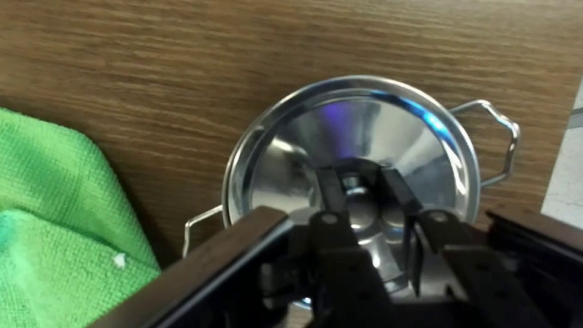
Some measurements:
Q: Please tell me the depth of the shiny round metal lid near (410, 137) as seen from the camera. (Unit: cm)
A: It's about 18 cm away.
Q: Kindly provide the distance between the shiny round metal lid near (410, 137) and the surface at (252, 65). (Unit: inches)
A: 3 in
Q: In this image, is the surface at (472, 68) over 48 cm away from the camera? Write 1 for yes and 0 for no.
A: 0
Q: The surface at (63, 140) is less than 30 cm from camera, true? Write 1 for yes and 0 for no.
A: 1
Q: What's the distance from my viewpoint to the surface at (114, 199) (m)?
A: 0.20 m.
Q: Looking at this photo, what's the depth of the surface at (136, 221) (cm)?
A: Maybe 20 cm.
